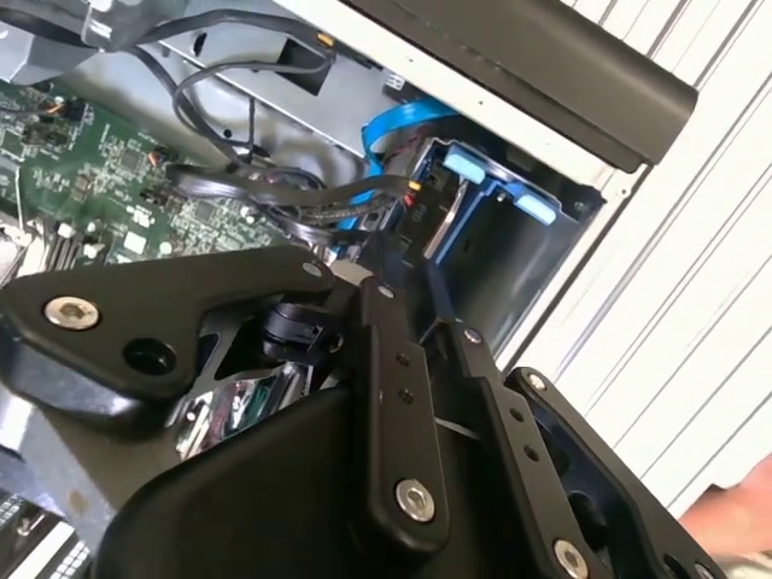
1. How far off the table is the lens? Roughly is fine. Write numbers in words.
thirty-four centimetres
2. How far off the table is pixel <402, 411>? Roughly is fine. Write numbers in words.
twenty-seven centimetres
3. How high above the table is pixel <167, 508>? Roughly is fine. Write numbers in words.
thirty centimetres
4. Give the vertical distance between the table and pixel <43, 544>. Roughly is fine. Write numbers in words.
nine centimetres
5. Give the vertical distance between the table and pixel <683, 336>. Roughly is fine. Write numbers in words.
zero centimetres
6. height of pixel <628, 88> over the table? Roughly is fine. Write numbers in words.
sixteen centimetres
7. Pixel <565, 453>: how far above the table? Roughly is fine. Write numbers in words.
twenty-five centimetres
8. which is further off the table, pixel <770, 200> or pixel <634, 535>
pixel <634, 535>
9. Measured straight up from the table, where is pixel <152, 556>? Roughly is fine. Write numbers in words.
thirty centimetres
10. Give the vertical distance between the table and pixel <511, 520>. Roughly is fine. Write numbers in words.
twenty-eight centimetres
